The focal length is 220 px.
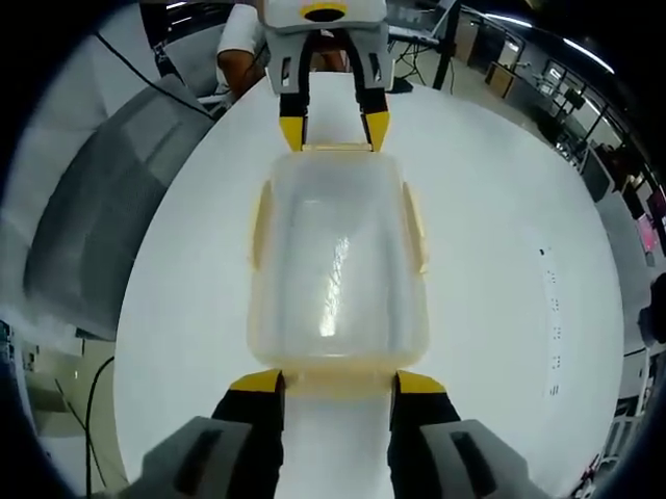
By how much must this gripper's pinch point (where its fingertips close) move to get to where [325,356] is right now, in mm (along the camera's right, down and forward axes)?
(-19, 18, 39)

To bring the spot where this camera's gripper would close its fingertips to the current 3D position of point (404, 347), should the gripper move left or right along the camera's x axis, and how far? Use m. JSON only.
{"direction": "right", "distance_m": 0.052}

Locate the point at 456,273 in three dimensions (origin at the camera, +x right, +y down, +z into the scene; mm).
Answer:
(131, 9, 211)

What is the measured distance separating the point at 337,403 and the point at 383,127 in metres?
0.244

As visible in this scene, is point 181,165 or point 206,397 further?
point 181,165

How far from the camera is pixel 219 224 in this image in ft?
0.755

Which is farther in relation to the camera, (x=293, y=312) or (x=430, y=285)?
(x=430, y=285)

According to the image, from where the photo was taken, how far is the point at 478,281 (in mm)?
208

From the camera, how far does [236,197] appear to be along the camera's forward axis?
0.804 ft

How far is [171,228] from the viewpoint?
0.229m

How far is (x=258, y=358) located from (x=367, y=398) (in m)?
0.104

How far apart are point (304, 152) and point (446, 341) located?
0.735 ft

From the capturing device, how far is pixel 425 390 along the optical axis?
0.259ft

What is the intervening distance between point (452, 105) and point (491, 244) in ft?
1.337

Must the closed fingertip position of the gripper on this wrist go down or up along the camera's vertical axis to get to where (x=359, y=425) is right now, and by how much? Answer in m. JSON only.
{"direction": "down", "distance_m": 0.087}

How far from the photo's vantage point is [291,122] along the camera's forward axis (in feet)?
0.514

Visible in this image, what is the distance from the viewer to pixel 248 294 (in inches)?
7.87

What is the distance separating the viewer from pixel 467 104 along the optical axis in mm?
393

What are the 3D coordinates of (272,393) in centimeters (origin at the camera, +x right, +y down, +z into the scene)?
(-2.6, 5.4, 7.9)

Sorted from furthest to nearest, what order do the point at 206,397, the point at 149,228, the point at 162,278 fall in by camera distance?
the point at 149,228 > the point at 162,278 > the point at 206,397

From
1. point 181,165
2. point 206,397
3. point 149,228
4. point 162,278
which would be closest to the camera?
point 206,397

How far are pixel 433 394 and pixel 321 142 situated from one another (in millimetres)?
319

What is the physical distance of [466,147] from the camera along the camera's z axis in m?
0.302

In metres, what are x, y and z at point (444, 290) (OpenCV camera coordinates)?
(0.113, 0.026, 0.204)

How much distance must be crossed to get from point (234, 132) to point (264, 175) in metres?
0.149

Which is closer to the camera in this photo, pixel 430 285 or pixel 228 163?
pixel 430 285

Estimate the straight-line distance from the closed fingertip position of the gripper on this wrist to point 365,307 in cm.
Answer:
6.7
